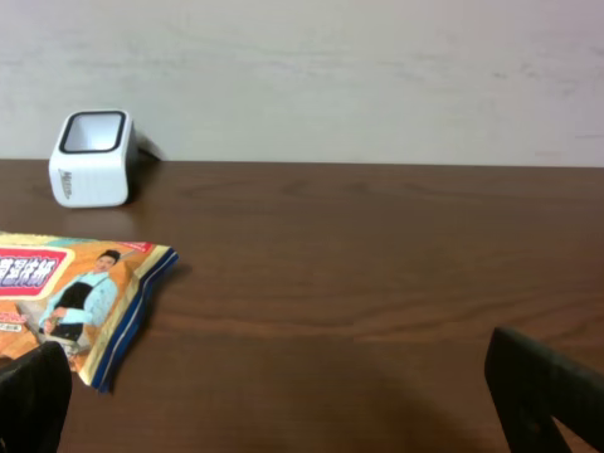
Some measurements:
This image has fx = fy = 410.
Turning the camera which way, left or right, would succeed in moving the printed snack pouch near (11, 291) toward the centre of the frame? left
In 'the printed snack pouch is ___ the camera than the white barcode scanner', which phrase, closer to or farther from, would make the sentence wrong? farther from
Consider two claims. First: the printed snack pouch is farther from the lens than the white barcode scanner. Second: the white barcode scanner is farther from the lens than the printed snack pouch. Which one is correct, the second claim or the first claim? the second claim
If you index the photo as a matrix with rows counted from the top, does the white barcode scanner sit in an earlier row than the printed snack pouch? yes
